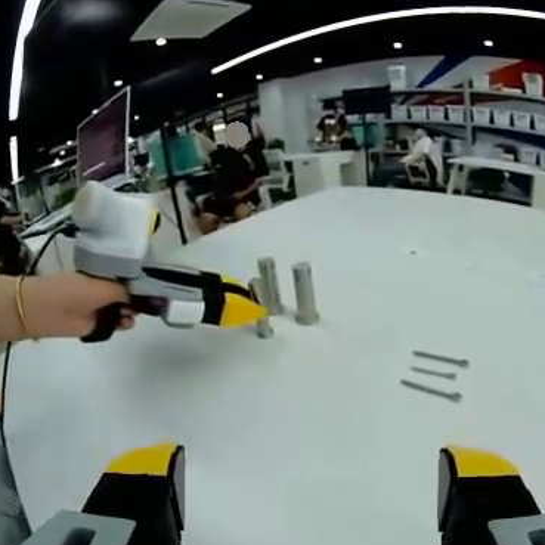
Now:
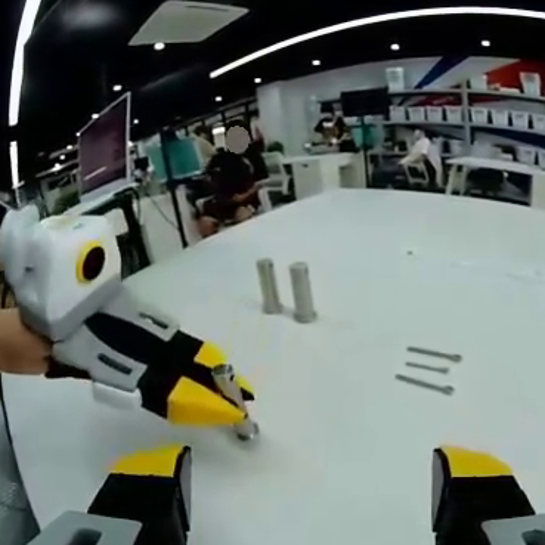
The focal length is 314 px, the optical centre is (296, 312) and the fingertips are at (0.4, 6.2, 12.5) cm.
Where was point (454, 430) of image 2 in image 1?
[460, 437]
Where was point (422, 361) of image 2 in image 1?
[428, 365]
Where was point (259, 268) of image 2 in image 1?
[260, 267]
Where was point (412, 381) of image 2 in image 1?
[418, 387]
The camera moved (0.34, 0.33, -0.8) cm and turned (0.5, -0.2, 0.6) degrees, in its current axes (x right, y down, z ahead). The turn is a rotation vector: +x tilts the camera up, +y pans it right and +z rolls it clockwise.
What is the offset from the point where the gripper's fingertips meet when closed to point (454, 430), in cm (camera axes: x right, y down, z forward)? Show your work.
Same point in image 1: (460, 437)
Lens distortion: too large to triangulate
Depth by eye ≈ 19.6 cm
Right of the camera ≈ 11.5 cm
Down from the camera ≈ 8.6 cm
Offset = (right, down, depth) - fingertips = (11.5, 8.6, 19.6) - (0.4, 6.2, 12.5) = (11.1, 2.4, 7.1) cm
If I closed now, would that point be between the fingertips? no
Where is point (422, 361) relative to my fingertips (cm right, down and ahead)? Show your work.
Same point in image 1: (428, 365)
Lens distortion: small
Corrected for the turn = (428, 365) rotated by (-0.5, 0.2, -0.6) degrees = (430, 367)
Disparity in x = 430 - 422 = 8 px, too small to triangulate
Depth by eye ≈ 26.6 cm
Right of the camera ≈ 11.4 cm
Down from the camera ≈ 4.4 cm
Offset = (right, down, depth) - fingertips = (11.4, 4.4, 26.6) - (0.4, 6.2, 12.5) = (11.0, -1.8, 14.1) cm
If I closed now, would that point be between the fingertips? no
